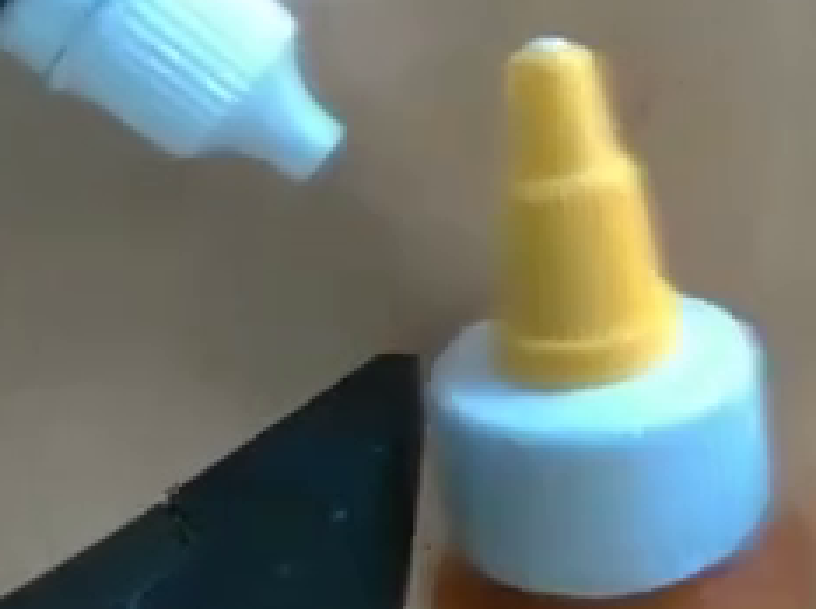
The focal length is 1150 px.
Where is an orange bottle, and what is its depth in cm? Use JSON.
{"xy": [628, 572], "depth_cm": 8.7}
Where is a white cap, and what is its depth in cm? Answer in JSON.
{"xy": [138, 22], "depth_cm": 8.4}
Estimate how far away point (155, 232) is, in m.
0.104
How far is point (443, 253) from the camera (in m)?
0.108
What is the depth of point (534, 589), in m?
0.089
